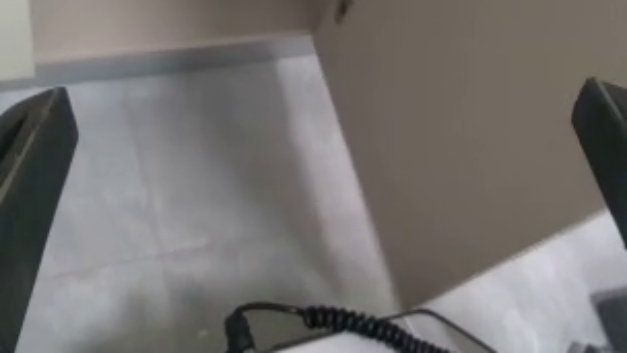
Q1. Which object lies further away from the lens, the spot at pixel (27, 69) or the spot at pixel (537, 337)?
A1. spot at pixel (537, 337)

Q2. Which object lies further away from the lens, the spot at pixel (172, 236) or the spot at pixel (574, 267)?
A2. spot at pixel (574, 267)

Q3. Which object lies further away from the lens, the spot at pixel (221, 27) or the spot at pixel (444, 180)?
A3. spot at pixel (221, 27)

